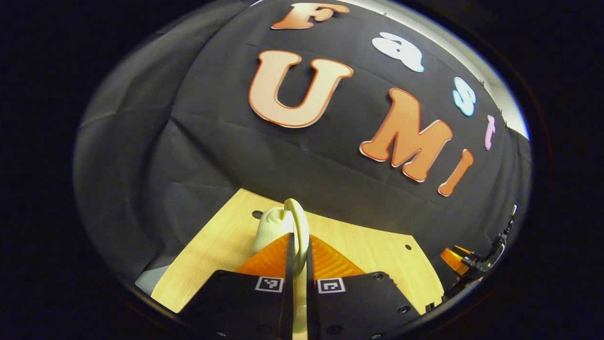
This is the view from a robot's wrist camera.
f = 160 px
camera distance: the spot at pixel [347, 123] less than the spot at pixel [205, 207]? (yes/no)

Yes

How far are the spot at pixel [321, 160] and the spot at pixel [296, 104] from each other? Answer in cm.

26 cm

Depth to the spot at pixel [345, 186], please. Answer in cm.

65 cm

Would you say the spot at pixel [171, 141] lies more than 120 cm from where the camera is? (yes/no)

No

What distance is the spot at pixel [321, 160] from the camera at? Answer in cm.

59 cm

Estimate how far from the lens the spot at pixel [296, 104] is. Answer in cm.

49 cm

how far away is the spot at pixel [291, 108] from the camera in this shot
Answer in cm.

50 cm

